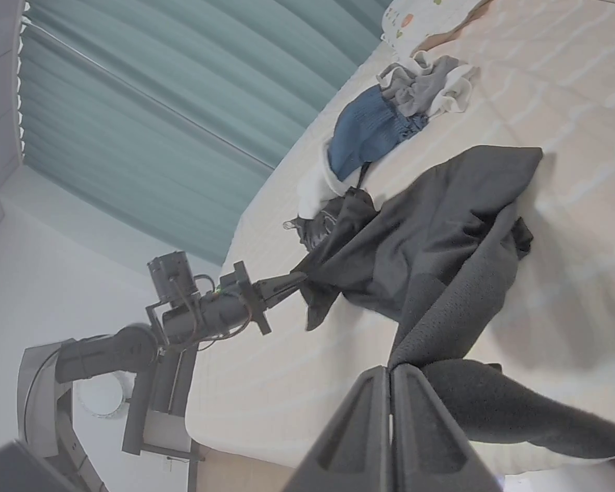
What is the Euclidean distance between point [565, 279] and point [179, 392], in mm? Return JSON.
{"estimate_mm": 2990}

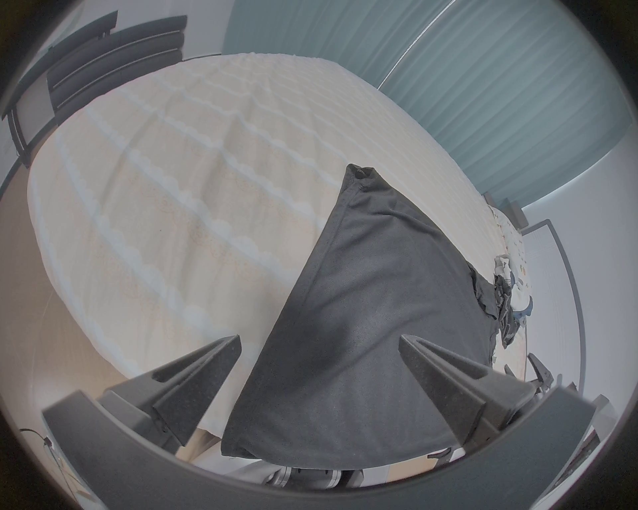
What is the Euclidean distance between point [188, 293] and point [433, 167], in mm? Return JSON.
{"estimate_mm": 746}

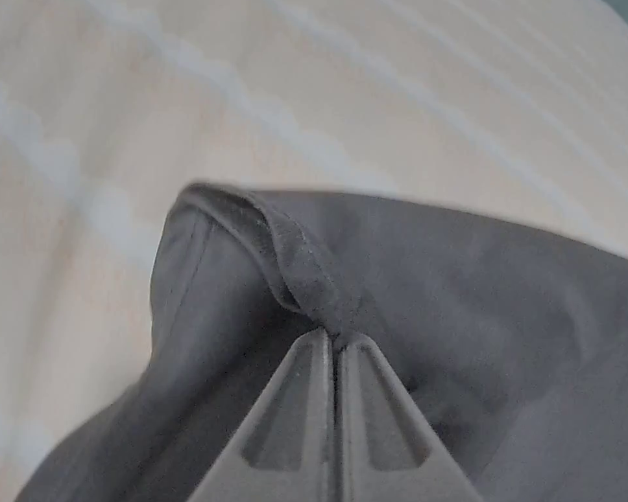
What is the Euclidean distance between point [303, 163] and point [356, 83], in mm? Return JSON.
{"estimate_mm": 62}

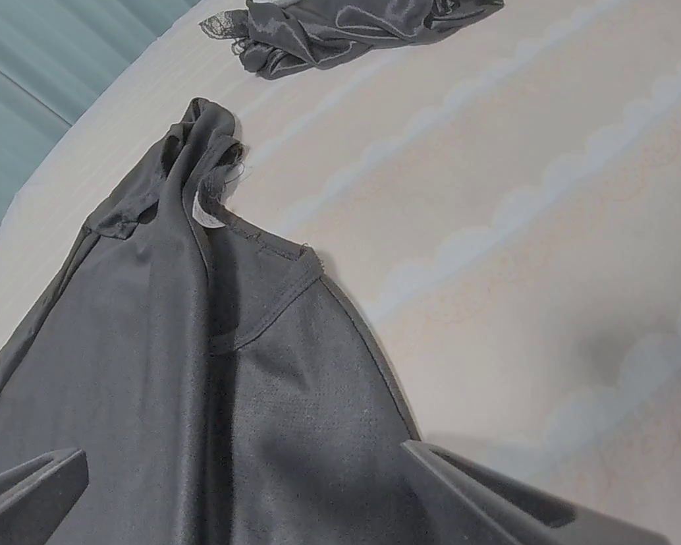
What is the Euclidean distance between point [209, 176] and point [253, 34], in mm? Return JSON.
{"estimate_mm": 162}

